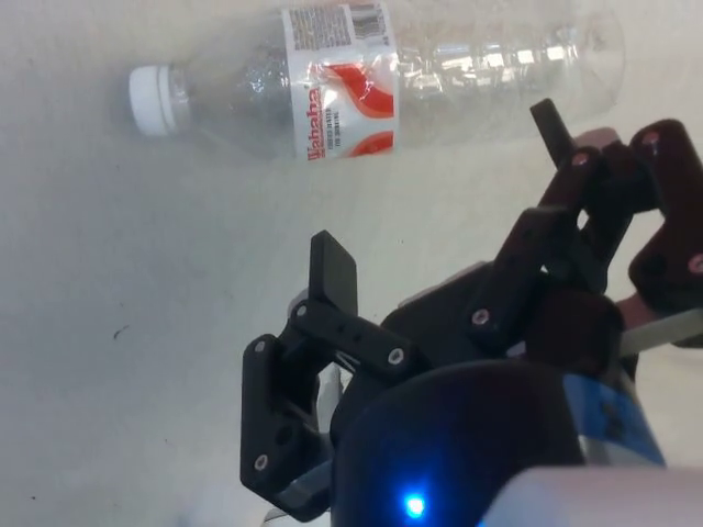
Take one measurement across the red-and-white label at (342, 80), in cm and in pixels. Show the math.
Real size ≈ 4.6 cm
Endpoints: (292, 85), (397, 75)
Size in pixels = √((397 - 292)² + (85 - 75)²) = 105 px
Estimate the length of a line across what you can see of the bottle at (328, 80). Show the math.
Real size ≈ 22.3 cm
Endpoints: (130, 101), (623, 51)
Size in pixels = √((623 - 130)² + (101 - 51)²) = 496 px
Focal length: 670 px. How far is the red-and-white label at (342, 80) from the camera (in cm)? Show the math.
Depth = focal length · real size / size in pixels = 670 · 4.6 / 105 = 29.4 cm
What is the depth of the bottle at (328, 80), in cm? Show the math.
Depth = focal length · real size / size in pixels = 670 · 22.3 / 496 = 30.1 cm
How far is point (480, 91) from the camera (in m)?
0.30
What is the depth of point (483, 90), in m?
0.30
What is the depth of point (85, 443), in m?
0.52
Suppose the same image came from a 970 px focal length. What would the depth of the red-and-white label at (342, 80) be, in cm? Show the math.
Depth = focal length · real size / size in pixels = 970 · 4.6 / 105 = 42.5 cm
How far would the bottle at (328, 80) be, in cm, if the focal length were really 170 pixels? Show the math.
Depth = focal length · real size / size in pixels = 170 · 22.3 / 496 = 7.6 cm
